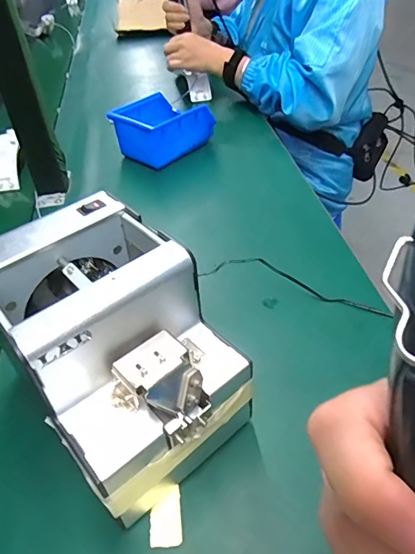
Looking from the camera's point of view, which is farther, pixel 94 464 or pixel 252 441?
pixel 252 441

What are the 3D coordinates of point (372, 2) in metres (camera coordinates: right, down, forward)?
(0.273, -0.454, 0.731)

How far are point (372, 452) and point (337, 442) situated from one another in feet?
0.033

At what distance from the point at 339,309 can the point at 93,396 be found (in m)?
0.263

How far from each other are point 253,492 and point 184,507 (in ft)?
0.167

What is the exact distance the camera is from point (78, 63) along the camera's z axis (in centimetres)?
116.5

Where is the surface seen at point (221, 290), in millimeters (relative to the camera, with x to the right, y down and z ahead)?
(15, 14, 455)

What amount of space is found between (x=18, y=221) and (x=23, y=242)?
428 mm

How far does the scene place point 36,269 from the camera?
327 mm

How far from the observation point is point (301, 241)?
56.7 centimetres

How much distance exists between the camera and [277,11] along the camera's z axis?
792mm

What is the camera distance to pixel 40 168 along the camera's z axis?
0.624m

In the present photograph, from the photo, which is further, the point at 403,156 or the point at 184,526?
the point at 403,156

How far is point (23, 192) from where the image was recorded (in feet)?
2.275

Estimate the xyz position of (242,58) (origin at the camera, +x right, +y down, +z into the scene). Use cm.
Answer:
(6.5, -40.5, 82.0)

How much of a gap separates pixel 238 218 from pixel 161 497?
38.3 cm

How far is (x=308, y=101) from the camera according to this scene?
2.550ft

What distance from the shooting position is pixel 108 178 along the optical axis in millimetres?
686

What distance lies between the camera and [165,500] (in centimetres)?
31.6

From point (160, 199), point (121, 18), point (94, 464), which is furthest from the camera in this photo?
point (121, 18)

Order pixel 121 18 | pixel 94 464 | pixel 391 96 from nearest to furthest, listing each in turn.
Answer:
1. pixel 94 464
2. pixel 391 96
3. pixel 121 18

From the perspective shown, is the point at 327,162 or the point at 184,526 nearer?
the point at 184,526

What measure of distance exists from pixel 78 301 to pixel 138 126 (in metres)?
0.442
